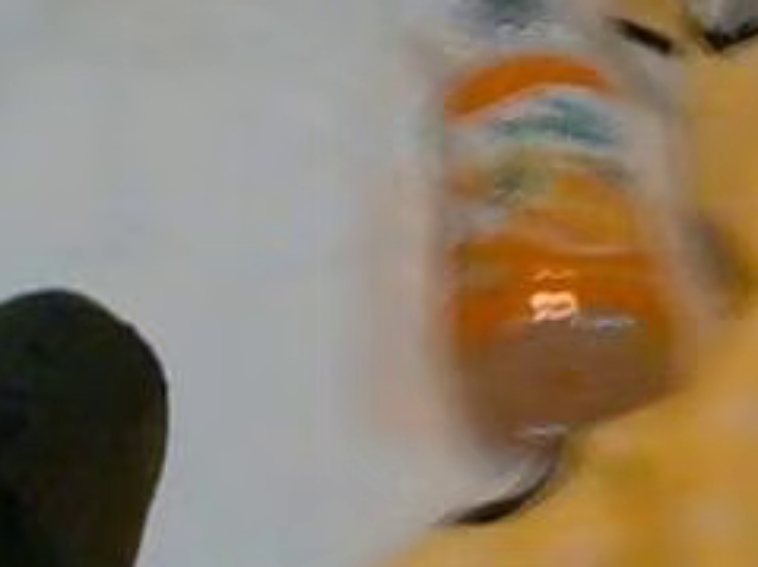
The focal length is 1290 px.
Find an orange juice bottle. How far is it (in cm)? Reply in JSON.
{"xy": [562, 318], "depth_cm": 29.8}
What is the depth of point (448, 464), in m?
0.311
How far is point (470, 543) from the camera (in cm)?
27.6
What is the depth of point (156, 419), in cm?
10.0
